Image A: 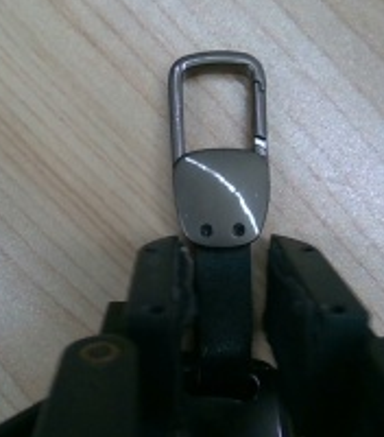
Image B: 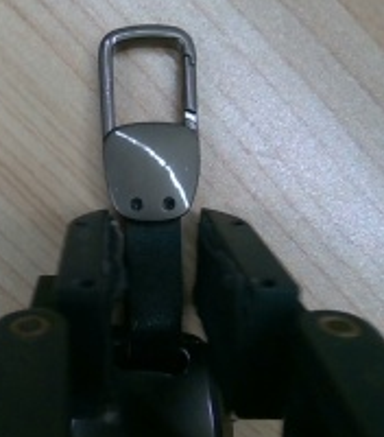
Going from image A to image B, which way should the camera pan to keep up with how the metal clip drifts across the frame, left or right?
Left.

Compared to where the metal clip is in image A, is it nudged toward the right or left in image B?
Left.

